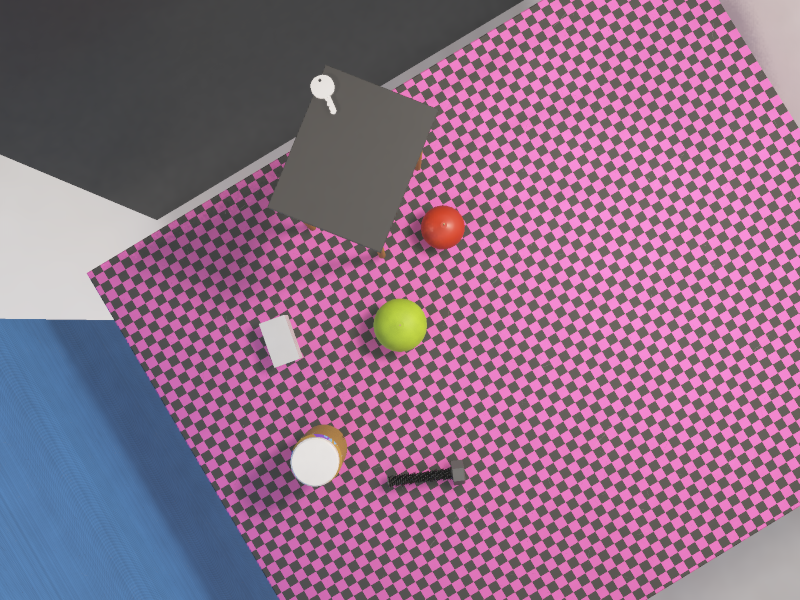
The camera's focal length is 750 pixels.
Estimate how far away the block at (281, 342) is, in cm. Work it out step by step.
Physical span ≈ 6.5 cm
Edge pixels: (273, 319), (288, 362)
Span in pixels = √((288 − 273)² + (362 − 319)²) = 46 px
Depth = focal length × physical span / span in pixels = 750 × 6.5 / 46 = 106.0 cm
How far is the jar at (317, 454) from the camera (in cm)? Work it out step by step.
Physical span ≈ 6.7 cm
Edge pixels: (301, 438), (337, 473)
Span in pixels = √((337 − 301)² + (473 − 438)²) = 50 px
Depth = focal length × physical span / span in pixels = 750 × 6.7 / 50 = 100.5 cm
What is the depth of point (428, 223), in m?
1.080
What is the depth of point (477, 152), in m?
1.136
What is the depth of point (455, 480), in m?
1.090
